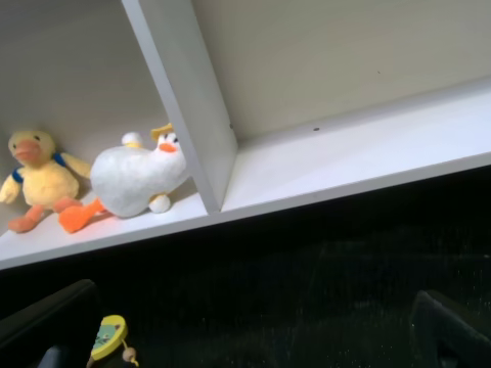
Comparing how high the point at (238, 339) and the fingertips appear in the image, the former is lower.
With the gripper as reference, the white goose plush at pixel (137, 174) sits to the left.
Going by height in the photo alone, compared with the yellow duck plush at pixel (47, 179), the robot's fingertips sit lower.
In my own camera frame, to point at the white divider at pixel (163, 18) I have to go up.
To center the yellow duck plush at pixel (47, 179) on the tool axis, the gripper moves 279 mm left and 120 mm down.
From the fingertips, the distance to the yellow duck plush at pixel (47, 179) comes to 429 mm.
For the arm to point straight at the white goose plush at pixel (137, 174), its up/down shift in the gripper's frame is 75 mm down.
